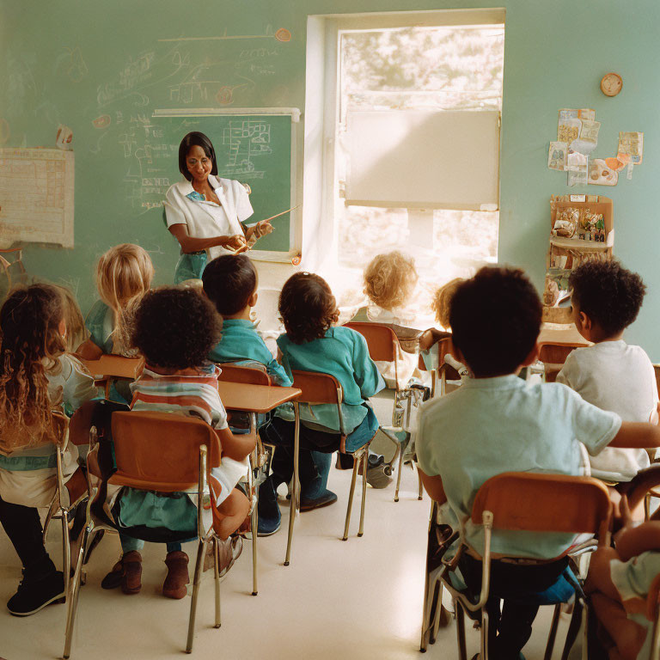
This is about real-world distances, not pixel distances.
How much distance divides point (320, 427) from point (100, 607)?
97 cm

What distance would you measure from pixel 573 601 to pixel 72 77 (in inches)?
195

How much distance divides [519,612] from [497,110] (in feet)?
11.4

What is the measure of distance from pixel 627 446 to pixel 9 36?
5379mm

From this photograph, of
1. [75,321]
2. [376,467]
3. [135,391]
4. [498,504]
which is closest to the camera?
[498,504]

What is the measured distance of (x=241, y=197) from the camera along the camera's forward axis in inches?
173

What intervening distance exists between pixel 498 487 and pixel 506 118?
3.25 m

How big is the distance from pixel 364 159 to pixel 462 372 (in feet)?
7.19

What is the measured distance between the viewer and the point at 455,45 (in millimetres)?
4504

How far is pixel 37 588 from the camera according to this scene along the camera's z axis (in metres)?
2.21

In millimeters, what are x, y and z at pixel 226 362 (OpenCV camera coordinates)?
(-367, 114, 2531)

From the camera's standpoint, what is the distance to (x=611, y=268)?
2127 mm

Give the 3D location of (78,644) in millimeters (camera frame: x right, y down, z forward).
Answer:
(-706, 885, 2006)

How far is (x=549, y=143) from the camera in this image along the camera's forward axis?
415 centimetres

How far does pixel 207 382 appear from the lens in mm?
1969

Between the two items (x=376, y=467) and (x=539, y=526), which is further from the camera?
(x=376, y=467)

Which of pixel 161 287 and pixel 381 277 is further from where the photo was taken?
pixel 381 277

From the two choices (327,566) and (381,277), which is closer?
(327,566)

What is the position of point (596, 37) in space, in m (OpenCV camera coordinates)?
(1.50, -1.65, 4.02)

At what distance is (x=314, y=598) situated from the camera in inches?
90.3

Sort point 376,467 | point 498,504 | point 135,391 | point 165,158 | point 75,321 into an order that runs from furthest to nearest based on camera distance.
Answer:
1. point 165,158
2. point 376,467
3. point 75,321
4. point 135,391
5. point 498,504

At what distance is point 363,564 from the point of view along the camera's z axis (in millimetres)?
2539

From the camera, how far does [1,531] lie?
2721 mm
